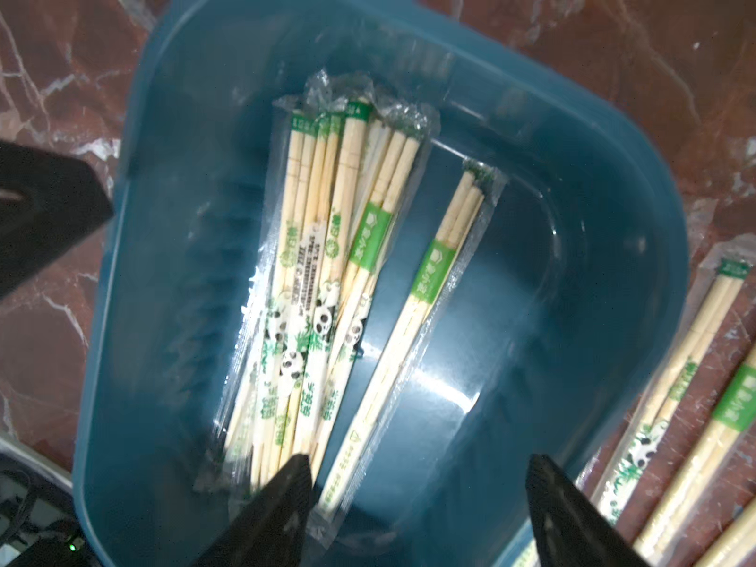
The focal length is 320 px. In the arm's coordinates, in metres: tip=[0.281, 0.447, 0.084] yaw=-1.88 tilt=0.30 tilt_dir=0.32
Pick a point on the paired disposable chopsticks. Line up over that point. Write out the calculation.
Paired disposable chopsticks: at (331, 255)
Where the gripper would land: (443, 362)
Offset right in the picture ≈ -0.050 m
Offset up in the picture ≈ 0.051 m
Picture right, in the arm's axes = (cos(yaw), sin(yaw)) = (cos(-1.88), sin(-1.88)) = (-0.304, -0.953)
Picture up, in the arm's axes = (-sin(yaw), cos(yaw)) = (0.953, -0.304)
Move = offset right × picture right + offset up × picture up = -0.050 × (-0.304, -0.953) + 0.051 × (0.953, -0.304) = (0.064, 0.032) m
New position = tip + move = (0.281, 0.447) + (0.064, 0.032) = (0.345, 0.479) m
Length of the move = √(0.064² + 0.032²) = 0.072 m
Lined up to begin with (within 0.02 m)? 0.072 ≥ 0.02, so no
